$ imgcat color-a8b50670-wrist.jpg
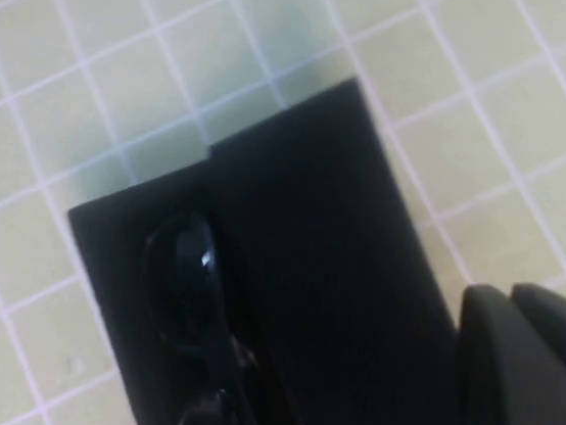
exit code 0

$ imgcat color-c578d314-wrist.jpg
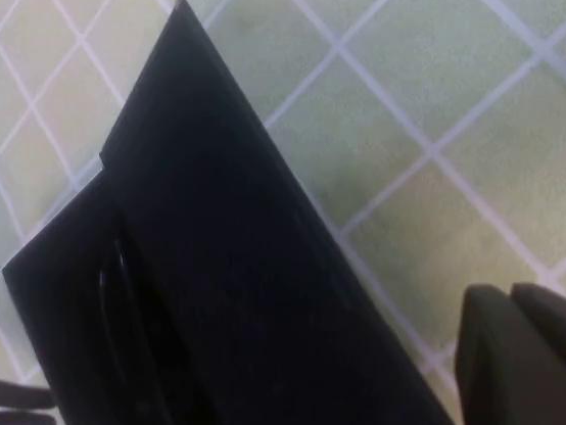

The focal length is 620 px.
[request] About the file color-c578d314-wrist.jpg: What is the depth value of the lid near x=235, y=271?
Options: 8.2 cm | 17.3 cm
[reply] 17.3 cm
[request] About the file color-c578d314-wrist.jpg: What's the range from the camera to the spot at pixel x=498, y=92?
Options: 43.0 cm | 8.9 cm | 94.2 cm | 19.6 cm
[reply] 19.6 cm
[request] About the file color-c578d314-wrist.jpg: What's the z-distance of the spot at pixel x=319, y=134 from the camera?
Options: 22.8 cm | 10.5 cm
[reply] 22.8 cm
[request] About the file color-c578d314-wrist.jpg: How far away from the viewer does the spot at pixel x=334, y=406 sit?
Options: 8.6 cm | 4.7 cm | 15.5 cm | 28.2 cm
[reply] 15.5 cm
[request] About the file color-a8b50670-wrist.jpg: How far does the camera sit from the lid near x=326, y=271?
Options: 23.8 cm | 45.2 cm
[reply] 23.8 cm
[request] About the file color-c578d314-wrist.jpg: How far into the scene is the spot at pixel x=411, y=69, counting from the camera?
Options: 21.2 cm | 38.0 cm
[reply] 21.2 cm
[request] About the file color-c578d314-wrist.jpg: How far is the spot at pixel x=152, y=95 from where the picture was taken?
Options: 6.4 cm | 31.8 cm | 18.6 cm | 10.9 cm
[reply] 18.6 cm
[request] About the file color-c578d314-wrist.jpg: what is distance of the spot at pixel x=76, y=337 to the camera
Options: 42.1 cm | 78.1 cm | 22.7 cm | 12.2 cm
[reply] 22.7 cm
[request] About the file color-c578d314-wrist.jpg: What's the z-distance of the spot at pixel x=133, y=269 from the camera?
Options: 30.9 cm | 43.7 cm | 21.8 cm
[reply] 21.8 cm
